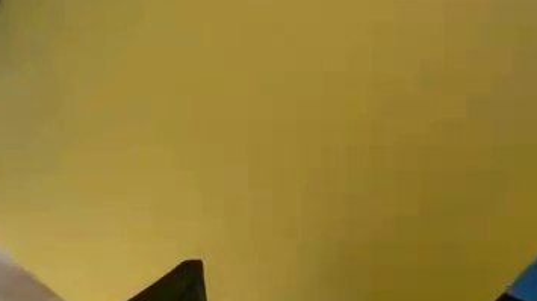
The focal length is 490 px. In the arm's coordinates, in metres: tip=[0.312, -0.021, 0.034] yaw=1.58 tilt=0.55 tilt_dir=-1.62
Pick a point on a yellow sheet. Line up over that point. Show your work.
Yellow sheet: pixel (283, 135)
Going straight down, the gripper lands at: (386, 224)
Error right in the image ≈ -0.032 m
Error up in the image ≈ 0.024 m
Image right, in the arm's axes = (cos(yaw), sin(yaw)) = (cos(1.58), sin(1.58)) = (-0.009, 1.000)
Image up, in the arm's axes = (-sin(yaw), cos(yaw)) = (-1.000, -0.009)
Move = error right × image right + error up × image up = -0.032 × (-0.009, 1.000) + 0.024 × (-1.000, -0.009) = (-0.024, -0.032) m
Goal = tip + move = (0.312, -0.021) + (-0.024, -0.032) = (0.288, -0.053) m
Length of the move = √((-0.024)² + (-0.032)²) = 0.040 m
Lined up before the move (within 0.02 m)? 0.040 ≥ 0.02, so no
